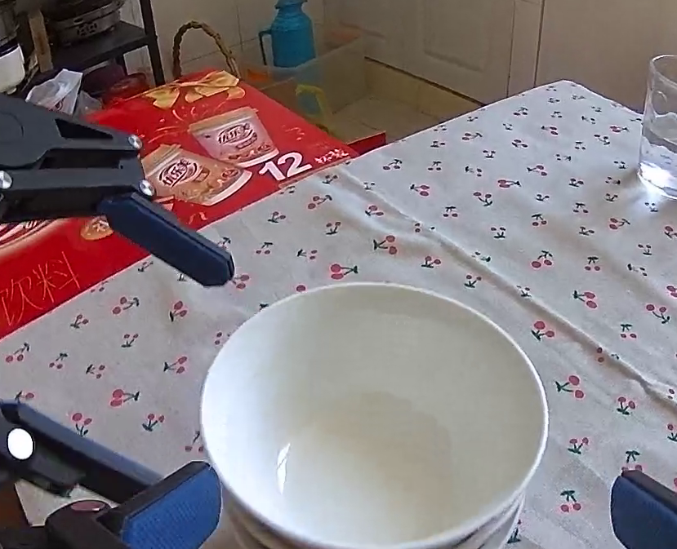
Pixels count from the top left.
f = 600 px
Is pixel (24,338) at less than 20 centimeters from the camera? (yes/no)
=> no
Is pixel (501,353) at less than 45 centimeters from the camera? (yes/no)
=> yes
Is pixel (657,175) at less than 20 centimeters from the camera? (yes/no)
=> no
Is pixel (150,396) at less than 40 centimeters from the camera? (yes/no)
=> yes
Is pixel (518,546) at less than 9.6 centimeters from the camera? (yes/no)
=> no
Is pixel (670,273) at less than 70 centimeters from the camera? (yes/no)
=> yes
